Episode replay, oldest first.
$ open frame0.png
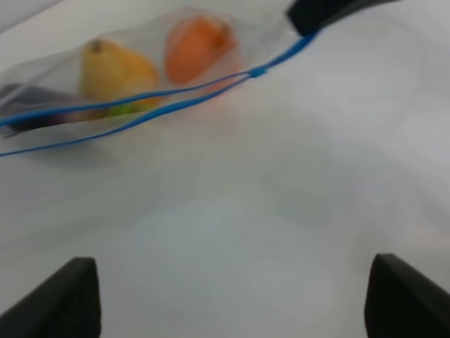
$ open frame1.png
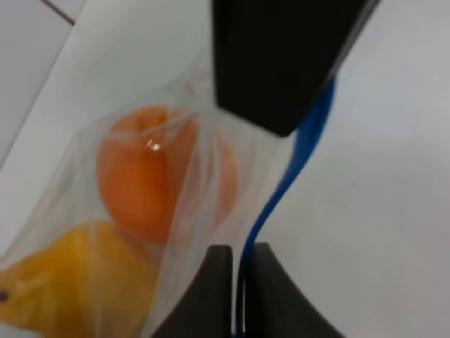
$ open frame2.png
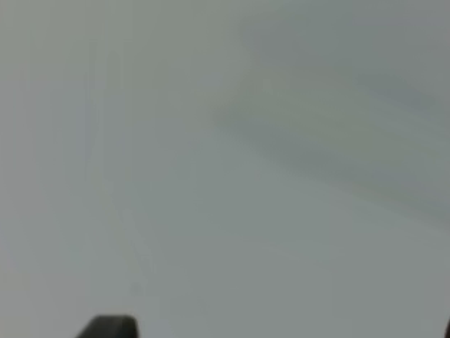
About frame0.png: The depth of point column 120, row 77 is 442 mm.
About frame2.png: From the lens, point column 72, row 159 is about 230 mm away.
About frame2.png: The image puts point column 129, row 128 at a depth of 235 mm.
